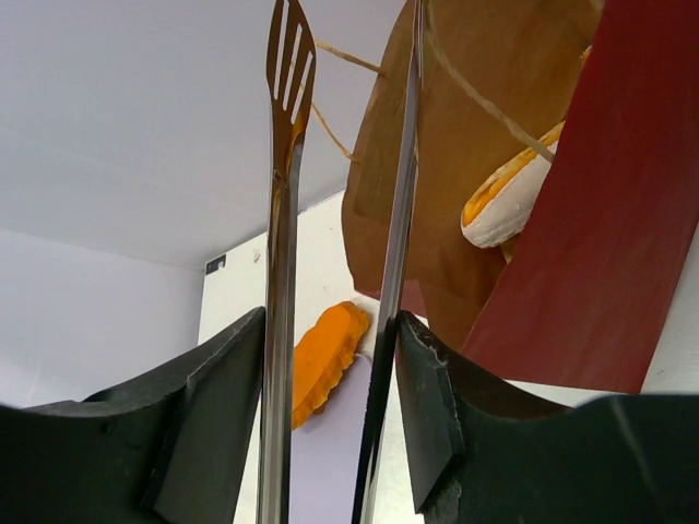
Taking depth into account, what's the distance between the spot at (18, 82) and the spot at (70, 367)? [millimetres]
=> Approximately 645 mm
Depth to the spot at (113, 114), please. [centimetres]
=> Approximately 57.9 cm
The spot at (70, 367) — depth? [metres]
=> Approximately 0.938 m
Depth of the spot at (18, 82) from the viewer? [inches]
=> Approximately 20.7 in
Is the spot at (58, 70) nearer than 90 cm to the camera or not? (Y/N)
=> Y
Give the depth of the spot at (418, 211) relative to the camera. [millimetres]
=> Approximately 311 mm
